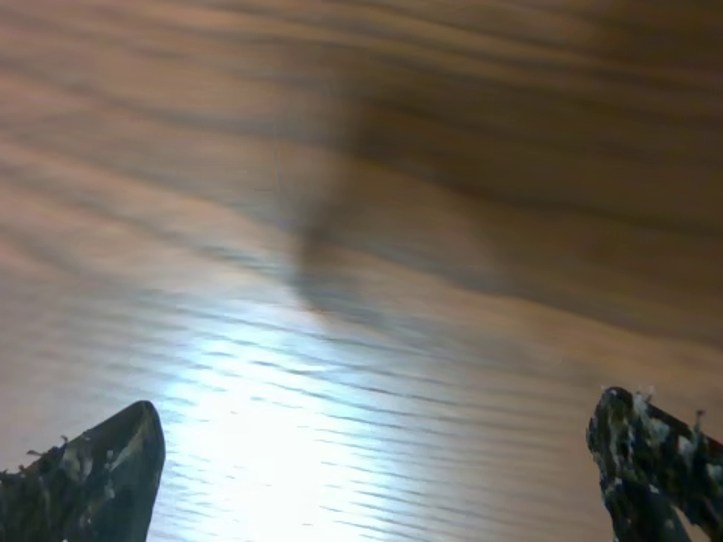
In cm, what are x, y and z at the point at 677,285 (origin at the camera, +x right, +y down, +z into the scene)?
(8.7, 0.4, 13.4)

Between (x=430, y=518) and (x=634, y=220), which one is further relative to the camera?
(x=430, y=518)

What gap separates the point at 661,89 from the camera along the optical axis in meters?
0.126

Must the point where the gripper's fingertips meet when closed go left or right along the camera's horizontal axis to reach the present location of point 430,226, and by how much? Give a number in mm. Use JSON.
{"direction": "right", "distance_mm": 19}

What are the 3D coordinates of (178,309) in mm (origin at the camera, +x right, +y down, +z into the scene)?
(-55, 11, 147)

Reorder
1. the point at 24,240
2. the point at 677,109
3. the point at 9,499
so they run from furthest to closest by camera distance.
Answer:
the point at 24,240, the point at 677,109, the point at 9,499

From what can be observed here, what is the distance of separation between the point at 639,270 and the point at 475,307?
4.6 cm

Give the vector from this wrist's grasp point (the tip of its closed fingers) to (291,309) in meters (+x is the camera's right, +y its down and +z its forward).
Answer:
(-0.021, -0.023, 0.049)

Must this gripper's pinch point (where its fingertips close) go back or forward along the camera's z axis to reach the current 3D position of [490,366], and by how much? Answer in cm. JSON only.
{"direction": "forward", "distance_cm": 4.7}

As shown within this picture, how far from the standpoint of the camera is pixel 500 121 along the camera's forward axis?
5.13 inches

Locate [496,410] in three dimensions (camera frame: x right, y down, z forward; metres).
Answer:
(0.040, 0.041, 0.144)

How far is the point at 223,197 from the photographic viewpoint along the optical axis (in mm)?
140

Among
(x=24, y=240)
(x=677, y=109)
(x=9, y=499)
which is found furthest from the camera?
(x=24, y=240)

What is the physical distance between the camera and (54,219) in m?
0.145

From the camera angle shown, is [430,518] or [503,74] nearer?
[503,74]

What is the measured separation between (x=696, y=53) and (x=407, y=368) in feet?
0.372

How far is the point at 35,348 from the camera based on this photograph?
153mm

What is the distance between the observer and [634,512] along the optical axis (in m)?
0.084

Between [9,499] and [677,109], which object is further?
[677,109]

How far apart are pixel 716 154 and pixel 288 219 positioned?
0.116 m

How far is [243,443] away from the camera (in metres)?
0.153

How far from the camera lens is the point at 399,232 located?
137mm

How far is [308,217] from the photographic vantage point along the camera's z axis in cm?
13.9

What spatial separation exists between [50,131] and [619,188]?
0.528 ft

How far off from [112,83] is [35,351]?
8.6cm

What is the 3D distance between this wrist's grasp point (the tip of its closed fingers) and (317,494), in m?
0.070

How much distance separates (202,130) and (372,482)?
11.7 centimetres
